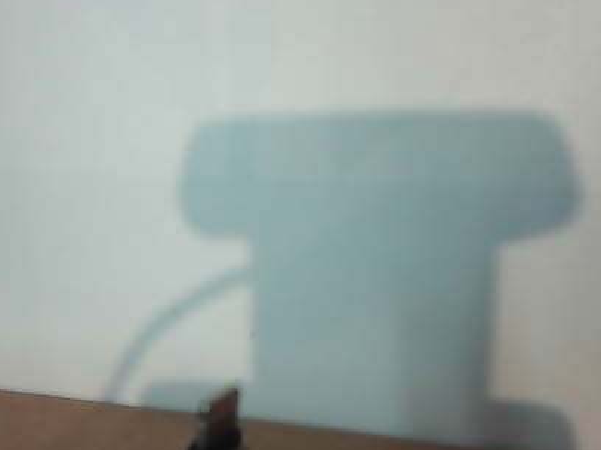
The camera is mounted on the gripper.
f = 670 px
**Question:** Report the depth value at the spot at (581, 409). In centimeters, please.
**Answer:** 14.5 cm

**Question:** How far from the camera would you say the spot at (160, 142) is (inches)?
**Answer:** 6.2 in

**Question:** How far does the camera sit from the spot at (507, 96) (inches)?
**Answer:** 5.3 in

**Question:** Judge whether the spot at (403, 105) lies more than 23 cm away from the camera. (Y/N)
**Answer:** N

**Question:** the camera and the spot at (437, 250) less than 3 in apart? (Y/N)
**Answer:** N

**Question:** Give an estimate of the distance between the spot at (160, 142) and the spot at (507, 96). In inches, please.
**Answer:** 3.1 in

